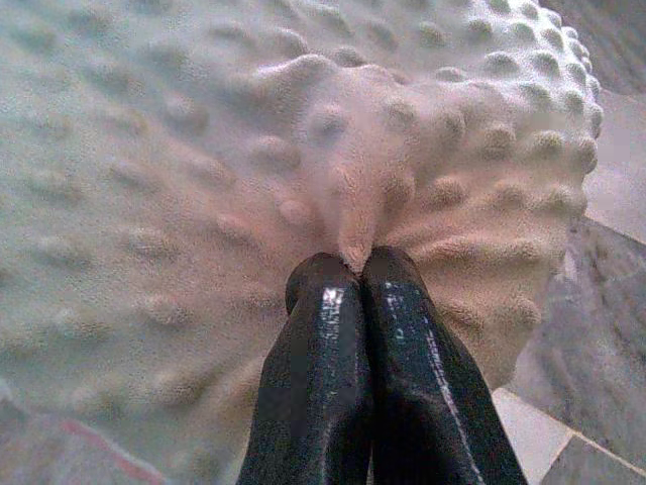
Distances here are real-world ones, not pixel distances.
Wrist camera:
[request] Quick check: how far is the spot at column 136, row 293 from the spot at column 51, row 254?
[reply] around 20mm
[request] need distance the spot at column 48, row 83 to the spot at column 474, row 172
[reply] around 119mm
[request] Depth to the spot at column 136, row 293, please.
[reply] around 92mm
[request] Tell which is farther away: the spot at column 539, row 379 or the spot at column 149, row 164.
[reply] the spot at column 539, row 379
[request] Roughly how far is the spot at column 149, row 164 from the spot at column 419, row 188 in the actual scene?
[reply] around 70mm
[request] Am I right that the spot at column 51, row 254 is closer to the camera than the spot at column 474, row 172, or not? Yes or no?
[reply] yes
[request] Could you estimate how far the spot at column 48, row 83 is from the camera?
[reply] around 107mm
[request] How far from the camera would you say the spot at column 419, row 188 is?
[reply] around 110mm
